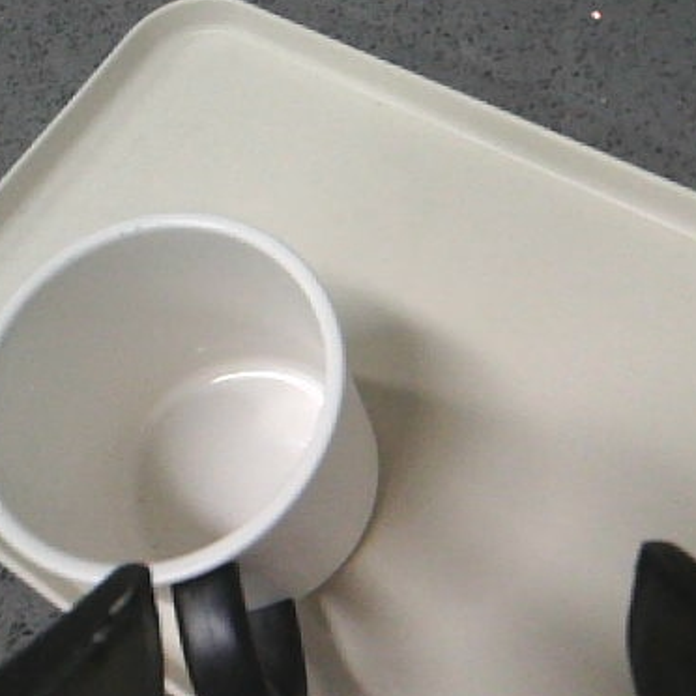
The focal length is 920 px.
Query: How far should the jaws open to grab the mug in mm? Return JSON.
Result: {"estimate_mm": 115}
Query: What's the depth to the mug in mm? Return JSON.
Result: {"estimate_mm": 314}
